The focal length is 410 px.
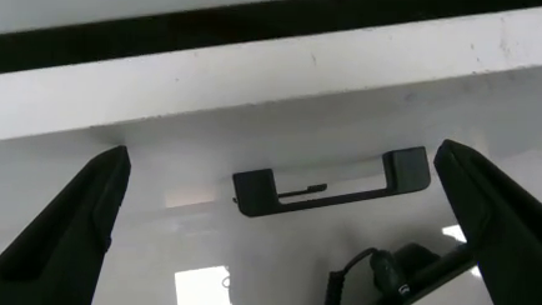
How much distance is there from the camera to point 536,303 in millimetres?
84

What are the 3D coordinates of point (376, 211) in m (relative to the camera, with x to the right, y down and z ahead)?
(0.160, 0.091, 0.625)

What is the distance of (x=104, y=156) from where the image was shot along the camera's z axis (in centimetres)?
11.4

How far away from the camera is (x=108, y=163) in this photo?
111 millimetres

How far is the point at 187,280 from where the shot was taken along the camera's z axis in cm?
57.7

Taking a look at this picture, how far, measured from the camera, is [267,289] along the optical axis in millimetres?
592

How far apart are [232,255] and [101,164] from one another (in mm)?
504

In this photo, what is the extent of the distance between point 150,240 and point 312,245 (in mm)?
240

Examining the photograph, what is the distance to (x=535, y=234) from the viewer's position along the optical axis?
89mm

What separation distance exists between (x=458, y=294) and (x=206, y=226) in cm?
34.0

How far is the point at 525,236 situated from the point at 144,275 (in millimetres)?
562

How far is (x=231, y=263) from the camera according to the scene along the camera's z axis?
1.935 feet

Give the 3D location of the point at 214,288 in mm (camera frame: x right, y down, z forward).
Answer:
(-83, 198, 580)

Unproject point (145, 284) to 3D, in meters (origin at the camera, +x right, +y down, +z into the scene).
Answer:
(-0.181, 0.190, 0.570)

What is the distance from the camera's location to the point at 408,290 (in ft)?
1.413

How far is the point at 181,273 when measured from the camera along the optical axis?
57.7 cm
